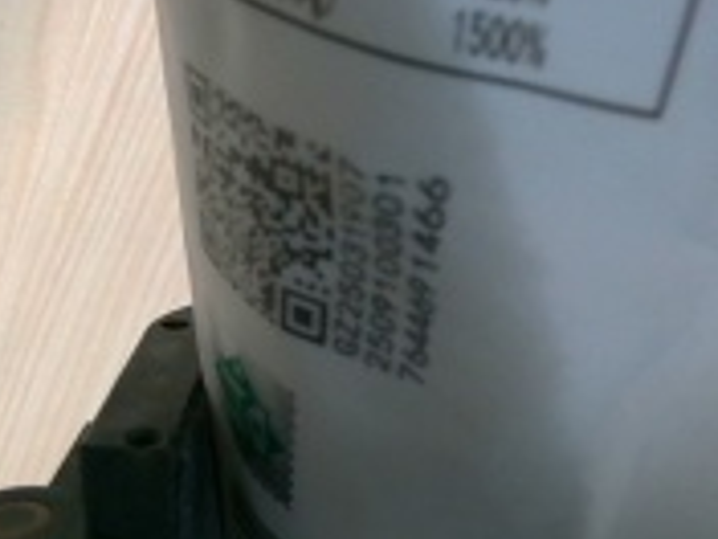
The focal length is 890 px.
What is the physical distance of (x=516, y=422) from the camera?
0.209 ft

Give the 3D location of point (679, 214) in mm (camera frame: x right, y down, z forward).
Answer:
(19, -3, 54)

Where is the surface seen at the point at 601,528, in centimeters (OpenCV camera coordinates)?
(1.9, 2.0, 6.9)

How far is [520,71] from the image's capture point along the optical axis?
0.05 meters

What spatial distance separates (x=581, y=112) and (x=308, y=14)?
1.7cm

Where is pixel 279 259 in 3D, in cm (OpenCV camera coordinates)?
(-0.6, -0.1, 6.3)

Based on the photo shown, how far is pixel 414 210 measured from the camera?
0.06 metres

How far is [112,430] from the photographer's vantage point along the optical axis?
7.8 centimetres

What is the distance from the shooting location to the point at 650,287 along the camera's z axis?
57 mm

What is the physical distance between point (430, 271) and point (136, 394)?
39 millimetres

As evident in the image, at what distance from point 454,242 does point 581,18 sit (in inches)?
0.62

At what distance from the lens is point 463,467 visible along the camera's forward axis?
0.07 metres

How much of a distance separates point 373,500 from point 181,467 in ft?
0.06

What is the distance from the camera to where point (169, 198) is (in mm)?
307

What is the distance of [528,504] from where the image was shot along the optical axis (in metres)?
0.07

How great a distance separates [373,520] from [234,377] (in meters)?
0.02

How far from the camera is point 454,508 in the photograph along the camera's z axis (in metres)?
0.07
